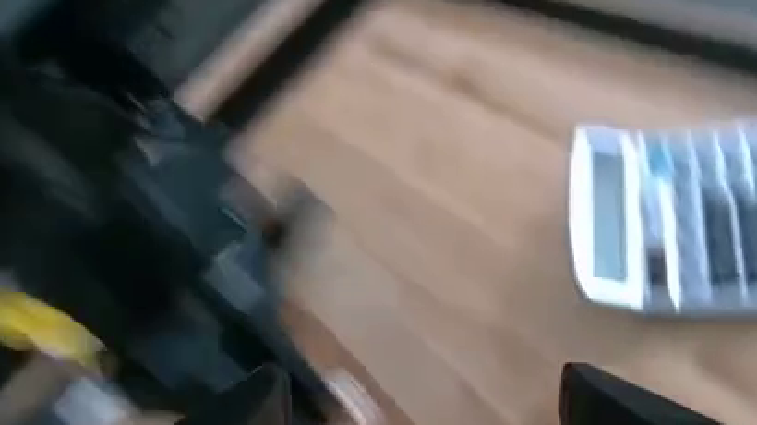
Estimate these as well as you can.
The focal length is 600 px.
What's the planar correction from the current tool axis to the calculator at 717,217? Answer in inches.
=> 7.1 inches right / 1.1 inches down.
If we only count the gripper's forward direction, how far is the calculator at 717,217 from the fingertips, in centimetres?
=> 23.6 centimetres.
